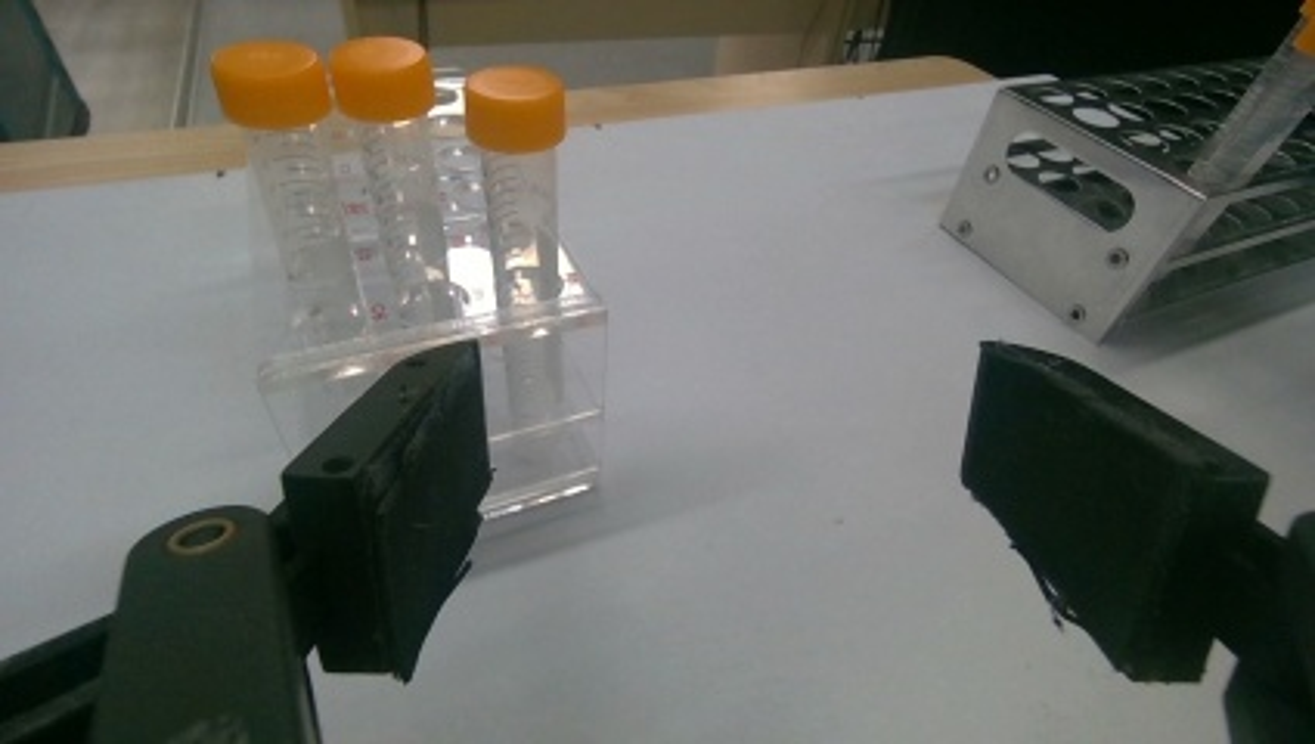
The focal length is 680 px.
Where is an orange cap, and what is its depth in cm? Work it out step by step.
Position in the image: (513, 94)
Opposite edges: (466, 110), (562, 110)
Apparent span = 562 - 466 = 96 px
True span: about 1.9 cm
Distance from the camera = focal length * true span / apparent span = 680 * 1.9 / 96 = 13.5 cm
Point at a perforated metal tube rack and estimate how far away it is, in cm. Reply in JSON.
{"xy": [1080, 209], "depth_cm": 28.7}
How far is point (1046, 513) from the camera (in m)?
0.082
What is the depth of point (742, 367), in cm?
26.2
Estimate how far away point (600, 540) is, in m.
0.201
